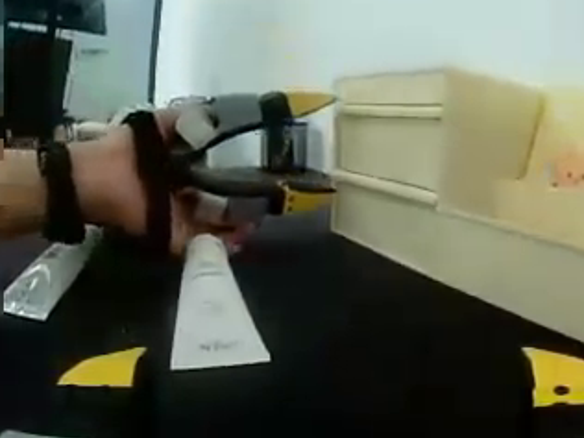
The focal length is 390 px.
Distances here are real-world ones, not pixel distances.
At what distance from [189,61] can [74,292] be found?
1527mm

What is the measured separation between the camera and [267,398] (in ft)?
0.484

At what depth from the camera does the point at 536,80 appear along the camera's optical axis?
0.343 m

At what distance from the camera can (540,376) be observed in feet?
0.270

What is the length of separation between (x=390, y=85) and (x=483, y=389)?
0.725 feet

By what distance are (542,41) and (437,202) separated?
0.840ft

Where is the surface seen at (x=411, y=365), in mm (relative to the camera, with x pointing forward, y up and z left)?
(167, -69, -53)

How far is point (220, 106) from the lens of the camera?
276 mm

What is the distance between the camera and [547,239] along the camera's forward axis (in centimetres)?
17.7

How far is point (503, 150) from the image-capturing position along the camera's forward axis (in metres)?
0.271

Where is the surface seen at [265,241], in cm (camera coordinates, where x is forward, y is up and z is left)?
(34.6, -2.0, 2.4)

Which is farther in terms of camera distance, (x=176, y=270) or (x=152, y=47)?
(x=152, y=47)

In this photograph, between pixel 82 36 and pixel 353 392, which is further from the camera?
pixel 82 36

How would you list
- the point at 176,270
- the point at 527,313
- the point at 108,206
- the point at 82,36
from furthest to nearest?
1. the point at 82,36
2. the point at 176,270
3. the point at 108,206
4. the point at 527,313

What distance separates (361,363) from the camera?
17.1 cm

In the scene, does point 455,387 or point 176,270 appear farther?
point 176,270

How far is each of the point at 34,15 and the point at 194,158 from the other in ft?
3.488

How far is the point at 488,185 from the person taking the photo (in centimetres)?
27.1

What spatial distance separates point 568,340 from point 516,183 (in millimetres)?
132

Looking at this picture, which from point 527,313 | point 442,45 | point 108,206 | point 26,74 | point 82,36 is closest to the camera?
point 527,313

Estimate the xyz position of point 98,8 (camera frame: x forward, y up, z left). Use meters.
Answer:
(1.122, 0.715, 0.714)

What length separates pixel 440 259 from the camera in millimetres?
254

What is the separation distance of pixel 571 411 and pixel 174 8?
7.247 feet
